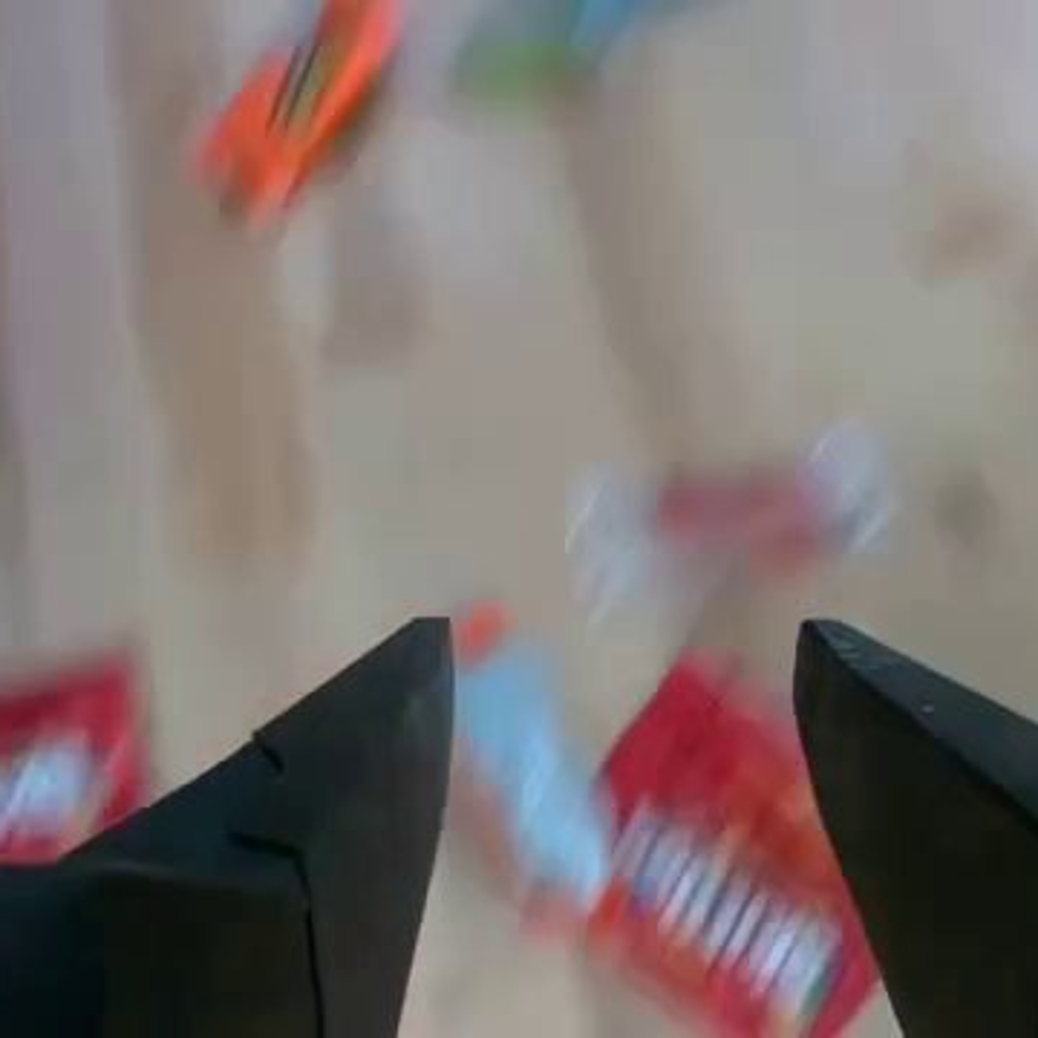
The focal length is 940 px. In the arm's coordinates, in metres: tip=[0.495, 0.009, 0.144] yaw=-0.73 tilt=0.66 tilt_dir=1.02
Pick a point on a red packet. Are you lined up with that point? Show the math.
Red packet: at (18, 768)
Going straight down, the gripper lands at: (679, 736)
Gap right in the picture ≈ -0.171 m
Gap up in the picture ≈ -0.008 m
Picture right, in the arm's axes = (cos(yaw), sin(yaw)) = (cos(-0.73), sin(-0.73)) = (0.745, -0.667)
Picture up, in the arm's axes = (-sin(yaw), cos(yaw)) = (0.667, 0.745)
Move = gap right * picture right + gap up * picture up = -0.171 * (0.745, -0.667) + (-0.008) * (0.667, 0.745) = (-0.133, 0.108) m
Target = tip + move = (0.495, 0.009) + (-0.133, 0.108) = (0.362, 0.117) m
Distance to move = sqrt((-0.133)^2 + 0.108^2) = 0.171 m
Lined up (within 0.02 m)? 0.171 >= 0.02, so no
